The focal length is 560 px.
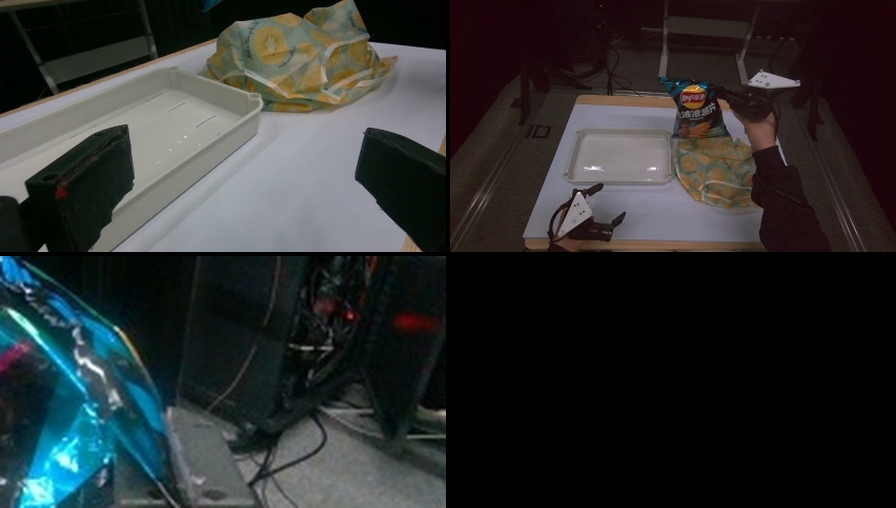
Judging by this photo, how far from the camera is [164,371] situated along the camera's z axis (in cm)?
167.2

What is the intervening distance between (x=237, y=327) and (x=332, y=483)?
534mm

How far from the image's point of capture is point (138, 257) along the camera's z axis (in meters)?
1.551

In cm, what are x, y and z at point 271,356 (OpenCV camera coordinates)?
(12.4, -6.9, 164.2)

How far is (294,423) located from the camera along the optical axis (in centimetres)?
198.3

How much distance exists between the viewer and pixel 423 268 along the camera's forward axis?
1755mm

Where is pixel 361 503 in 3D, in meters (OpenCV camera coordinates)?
(0.374, 0.341, 1.644)

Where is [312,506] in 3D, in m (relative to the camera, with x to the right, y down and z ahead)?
(0.238, 0.344, 1.600)

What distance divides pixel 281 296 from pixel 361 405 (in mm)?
749

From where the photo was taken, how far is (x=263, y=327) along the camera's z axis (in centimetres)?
160.8

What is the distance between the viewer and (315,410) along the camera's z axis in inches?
81.18

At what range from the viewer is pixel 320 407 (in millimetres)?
2083

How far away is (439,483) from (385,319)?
1.849ft

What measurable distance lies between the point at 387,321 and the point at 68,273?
1057 millimetres

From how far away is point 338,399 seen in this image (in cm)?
217.0

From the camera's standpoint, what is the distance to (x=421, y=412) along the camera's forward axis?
81.55 inches
